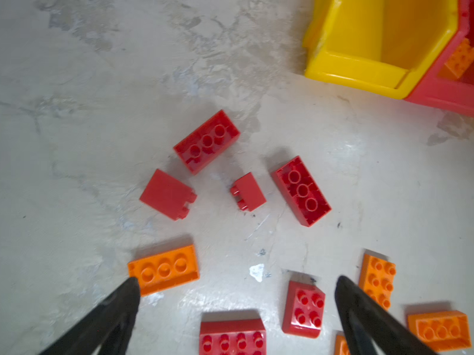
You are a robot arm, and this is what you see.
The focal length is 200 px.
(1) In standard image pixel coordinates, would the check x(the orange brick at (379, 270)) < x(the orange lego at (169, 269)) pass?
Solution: no
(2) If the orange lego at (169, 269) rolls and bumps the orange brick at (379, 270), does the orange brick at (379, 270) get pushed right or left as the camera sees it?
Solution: right
